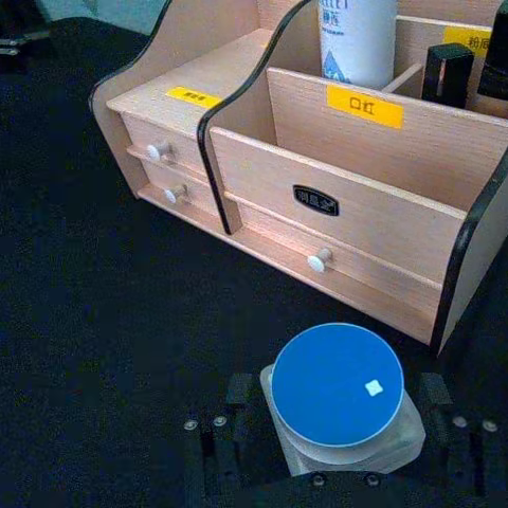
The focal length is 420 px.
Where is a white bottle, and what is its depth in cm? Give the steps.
Pixel: (356, 26)
Opposite edges: (322, 44), (394, 44)
Span in the image = 394 - 322 = 72 px
Physical span ≈ 4.2 cm
Distance from the camera = focal length * physical span / span in the image = 420 * 4.2 / 72 = 24.5 cm
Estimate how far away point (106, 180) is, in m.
0.381
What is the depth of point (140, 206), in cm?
34.9
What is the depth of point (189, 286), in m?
0.283
